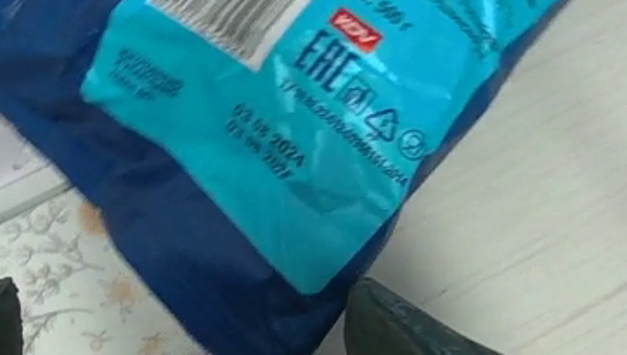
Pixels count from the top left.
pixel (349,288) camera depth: 158 mm.
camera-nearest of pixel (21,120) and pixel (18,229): Pixel (21,120).
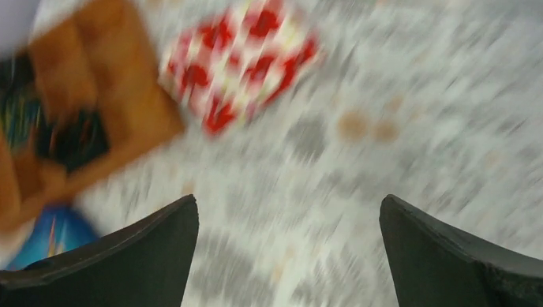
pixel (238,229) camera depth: 445 mm.
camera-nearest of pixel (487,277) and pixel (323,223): Pixel (487,277).
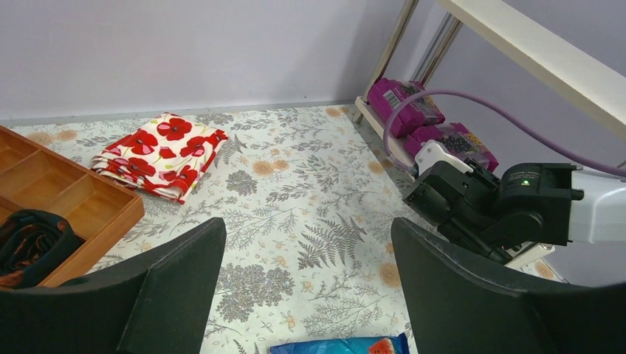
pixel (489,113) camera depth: 812 mm.
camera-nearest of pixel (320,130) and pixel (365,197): Pixel (365,197).
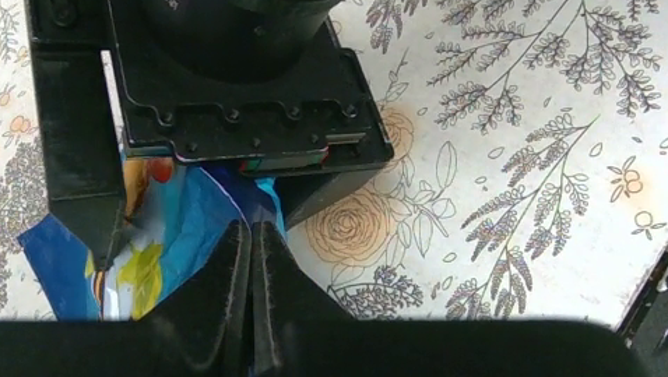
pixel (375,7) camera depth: 294 mm.
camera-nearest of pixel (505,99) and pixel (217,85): Pixel (217,85).
